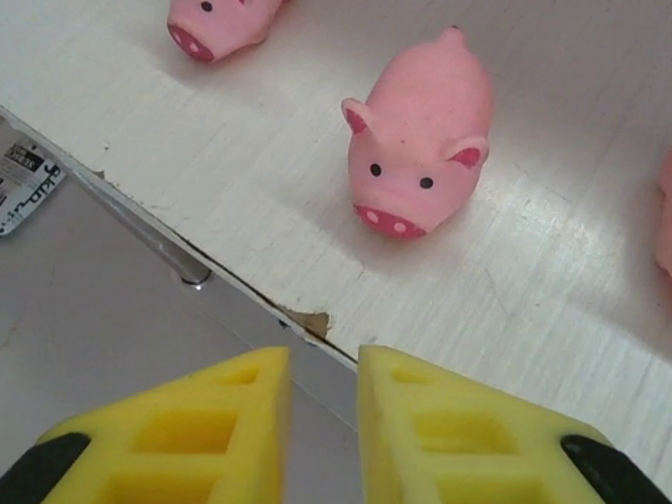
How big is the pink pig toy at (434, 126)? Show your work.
Actual size ≈ 4.2 cm
Opposite edges: (351, 193), (490, 82)
Size in the image = √((490 - 351)² + (193 - 82)²) = 178 px
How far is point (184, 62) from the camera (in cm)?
17.5
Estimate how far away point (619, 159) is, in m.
0.141
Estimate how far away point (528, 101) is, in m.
0.152
